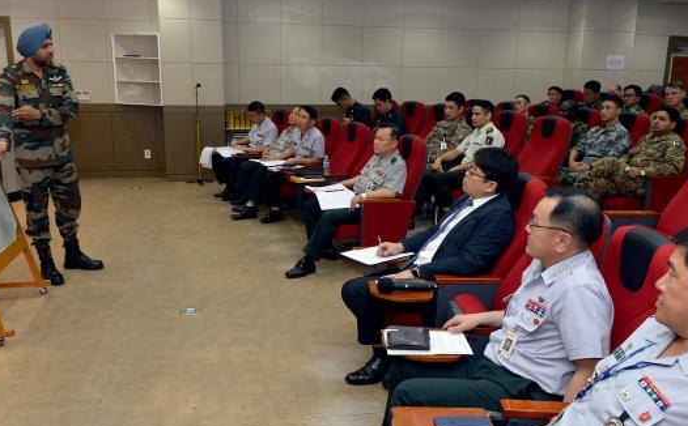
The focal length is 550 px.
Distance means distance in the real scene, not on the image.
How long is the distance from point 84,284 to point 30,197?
0.68 meters

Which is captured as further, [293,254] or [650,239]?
[293,254]

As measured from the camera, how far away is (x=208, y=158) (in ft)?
21.5

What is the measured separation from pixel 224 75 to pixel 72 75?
1.99m

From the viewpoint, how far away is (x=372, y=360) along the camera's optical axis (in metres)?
2.72

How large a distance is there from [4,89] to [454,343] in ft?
10.5

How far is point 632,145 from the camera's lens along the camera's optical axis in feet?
16.4

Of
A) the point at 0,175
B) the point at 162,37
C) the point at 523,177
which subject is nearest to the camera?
the point at 523,177

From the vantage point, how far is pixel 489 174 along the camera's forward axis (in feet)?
8.23

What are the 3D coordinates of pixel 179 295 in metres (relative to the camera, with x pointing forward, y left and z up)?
(3.65, 1.09, -0.55)

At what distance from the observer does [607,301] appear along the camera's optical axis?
1.69 meters

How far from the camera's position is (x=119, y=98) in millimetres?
7346

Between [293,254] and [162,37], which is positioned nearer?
[293,254]

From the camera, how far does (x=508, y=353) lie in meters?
1.85

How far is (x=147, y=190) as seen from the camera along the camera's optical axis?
22.5 feet

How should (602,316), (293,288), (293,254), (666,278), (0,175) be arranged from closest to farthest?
1. (666,278)
2. (602,316)
3. (293,288)
4. (293,254)
5. (0,175)

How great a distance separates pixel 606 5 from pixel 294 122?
5438 mm

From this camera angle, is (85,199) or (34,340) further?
(85,199)

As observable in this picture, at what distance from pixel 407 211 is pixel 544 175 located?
1299 millimetres

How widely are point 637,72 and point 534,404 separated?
29.0 feet

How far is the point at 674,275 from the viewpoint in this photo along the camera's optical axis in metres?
1.25

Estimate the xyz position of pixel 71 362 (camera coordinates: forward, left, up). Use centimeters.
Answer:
(280, 139, -76)

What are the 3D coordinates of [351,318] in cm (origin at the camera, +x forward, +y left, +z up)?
(336, -4, -63)
